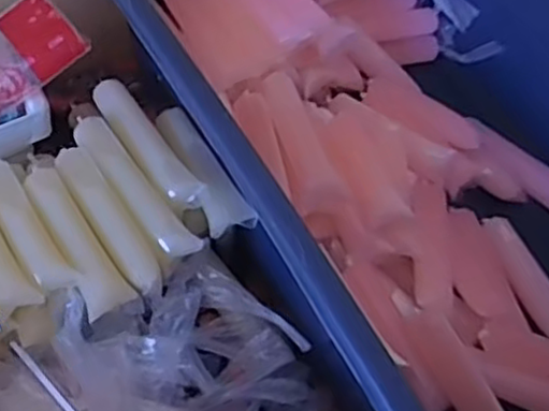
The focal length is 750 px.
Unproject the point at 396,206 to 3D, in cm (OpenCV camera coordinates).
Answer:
(8.5, 0.1, 54.4)

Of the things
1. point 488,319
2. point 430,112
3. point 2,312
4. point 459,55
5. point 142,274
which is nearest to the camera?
point 2,312

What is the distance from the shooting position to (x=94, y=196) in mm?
481

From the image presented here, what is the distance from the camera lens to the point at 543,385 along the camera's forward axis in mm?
527

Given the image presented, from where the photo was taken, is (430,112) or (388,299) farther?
(430,112)

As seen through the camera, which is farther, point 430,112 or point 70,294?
point 430,112

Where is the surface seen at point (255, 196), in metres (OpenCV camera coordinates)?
(-0.011, -0.005, 0.430)

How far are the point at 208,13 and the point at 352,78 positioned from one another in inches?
5.57

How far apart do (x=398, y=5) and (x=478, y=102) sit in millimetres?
119

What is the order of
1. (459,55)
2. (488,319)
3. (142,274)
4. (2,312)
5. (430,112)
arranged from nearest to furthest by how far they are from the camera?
(2,312)
(142,274)
(488,319)
(430,112)
(459,55)

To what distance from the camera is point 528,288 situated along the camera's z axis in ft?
1.905

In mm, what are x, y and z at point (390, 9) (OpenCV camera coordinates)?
(111, -190, 735)

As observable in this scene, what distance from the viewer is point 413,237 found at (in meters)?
0.558

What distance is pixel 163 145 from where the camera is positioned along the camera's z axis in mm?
515

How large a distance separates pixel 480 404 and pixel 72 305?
27.0cm

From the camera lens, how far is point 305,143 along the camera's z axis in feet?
1.754

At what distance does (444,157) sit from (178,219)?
0.710 ft

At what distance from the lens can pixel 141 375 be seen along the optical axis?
463 mm

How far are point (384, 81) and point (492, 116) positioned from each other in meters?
0.124

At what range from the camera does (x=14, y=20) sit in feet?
1.682

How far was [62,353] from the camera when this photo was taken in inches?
17.61

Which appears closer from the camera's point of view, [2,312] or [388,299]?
[2,312]

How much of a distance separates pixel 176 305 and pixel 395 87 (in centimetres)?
29.8
